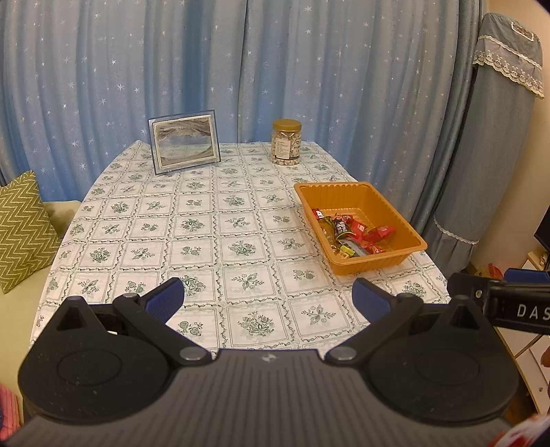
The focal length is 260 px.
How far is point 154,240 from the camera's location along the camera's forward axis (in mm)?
508

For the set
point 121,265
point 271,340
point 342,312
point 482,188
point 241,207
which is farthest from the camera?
point 482,188

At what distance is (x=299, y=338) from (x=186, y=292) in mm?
202

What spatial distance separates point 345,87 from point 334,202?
0.716 m

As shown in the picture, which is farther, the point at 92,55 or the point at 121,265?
the point at 92,55

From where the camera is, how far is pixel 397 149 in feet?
4.325

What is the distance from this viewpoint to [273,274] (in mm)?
457

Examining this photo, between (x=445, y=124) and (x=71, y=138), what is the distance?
1.914m

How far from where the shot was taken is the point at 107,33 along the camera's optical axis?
0.649m

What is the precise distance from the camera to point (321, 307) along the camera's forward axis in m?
0.403

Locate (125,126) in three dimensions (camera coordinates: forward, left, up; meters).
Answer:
(0.902, 0.590, 0.378)

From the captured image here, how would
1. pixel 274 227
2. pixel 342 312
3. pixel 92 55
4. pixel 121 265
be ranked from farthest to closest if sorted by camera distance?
pixel 92 55 → pixel 274 227 → pixel 121 265 → pixel 342 312

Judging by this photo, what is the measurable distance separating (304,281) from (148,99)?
2.962 ft

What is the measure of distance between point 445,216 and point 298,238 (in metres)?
1.217

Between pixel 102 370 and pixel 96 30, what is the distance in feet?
3.746

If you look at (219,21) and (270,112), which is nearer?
(219,21)

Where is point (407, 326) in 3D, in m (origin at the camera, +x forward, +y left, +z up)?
(0.074, -0.048, -0.038)

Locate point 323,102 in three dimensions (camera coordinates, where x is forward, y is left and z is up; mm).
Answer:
(1068, -253, 523)

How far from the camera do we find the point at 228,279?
0.443 meters

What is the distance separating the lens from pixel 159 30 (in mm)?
717

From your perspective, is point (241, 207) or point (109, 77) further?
point (109, 77)

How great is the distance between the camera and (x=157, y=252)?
0.480 meters

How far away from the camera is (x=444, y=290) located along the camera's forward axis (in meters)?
0.423
